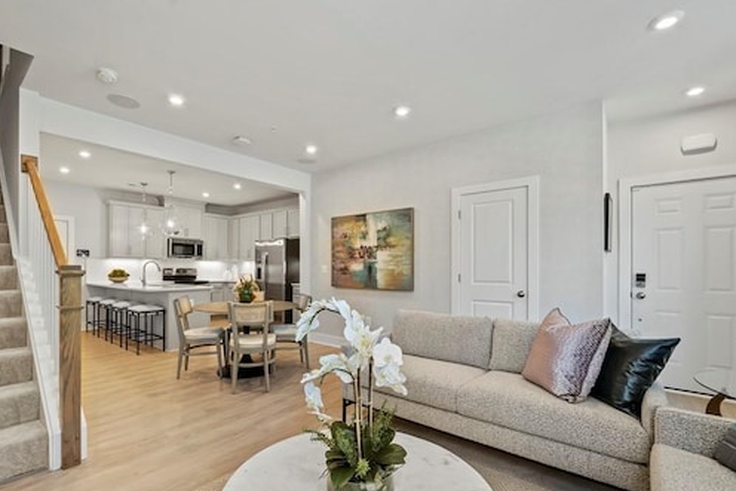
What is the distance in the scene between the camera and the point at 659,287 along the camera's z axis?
3.84 metres

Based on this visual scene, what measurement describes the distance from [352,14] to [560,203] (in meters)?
2.71

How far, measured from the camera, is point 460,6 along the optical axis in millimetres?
2255

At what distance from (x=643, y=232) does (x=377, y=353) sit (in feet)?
12.8

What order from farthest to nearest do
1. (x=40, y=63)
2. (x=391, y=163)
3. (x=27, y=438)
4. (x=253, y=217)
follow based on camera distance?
1. (x=253, y=217)
2. (x=391, y=163)
3. (x=40, y=63)
4. (x=27, y=438)

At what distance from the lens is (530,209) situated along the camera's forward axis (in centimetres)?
395

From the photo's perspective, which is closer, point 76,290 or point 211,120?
point 76,290

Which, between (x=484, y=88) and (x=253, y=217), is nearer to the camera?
(x=484, y=88)

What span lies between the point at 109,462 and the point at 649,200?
5.14 meters

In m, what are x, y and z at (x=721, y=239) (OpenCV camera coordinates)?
(3.23, -0.04, 3.61)

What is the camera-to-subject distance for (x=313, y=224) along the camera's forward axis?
233 inches

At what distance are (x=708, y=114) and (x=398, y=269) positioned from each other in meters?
3.40

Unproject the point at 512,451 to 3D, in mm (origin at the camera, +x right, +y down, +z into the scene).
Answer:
(845, 1224, 2177)

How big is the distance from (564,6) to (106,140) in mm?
4077

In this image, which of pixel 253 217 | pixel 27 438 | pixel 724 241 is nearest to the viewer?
pixel 27 438

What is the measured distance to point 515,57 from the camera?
283cm

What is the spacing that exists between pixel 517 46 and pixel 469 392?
239 cm

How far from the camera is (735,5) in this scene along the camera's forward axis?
2379 millimetres

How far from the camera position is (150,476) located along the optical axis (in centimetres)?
201

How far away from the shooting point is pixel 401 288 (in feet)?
15.8

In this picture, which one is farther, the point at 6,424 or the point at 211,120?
the point at 211,120

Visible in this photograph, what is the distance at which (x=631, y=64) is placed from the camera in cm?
301

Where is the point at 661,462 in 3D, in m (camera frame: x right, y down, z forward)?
(1.20, 0.90, 1.56)
